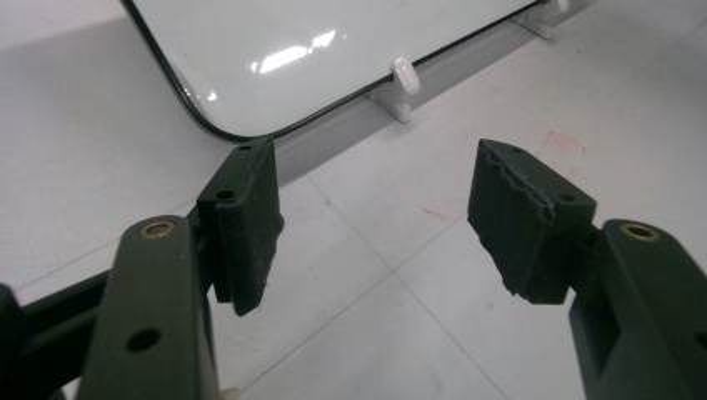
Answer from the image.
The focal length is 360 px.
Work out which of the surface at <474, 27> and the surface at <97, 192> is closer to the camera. Weighing the surface at <474, 27> against the surface at <97, 192> for camera distance, the nearer is the surface at <97, 192>.
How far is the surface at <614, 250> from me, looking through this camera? Seen from the camera, the surface at <614, 250> lies at a depth of 0.068 metres.
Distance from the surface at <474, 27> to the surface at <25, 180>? distance from the surface at <25, 180> to the surface at <474, 27> is roughly 0.276 metres
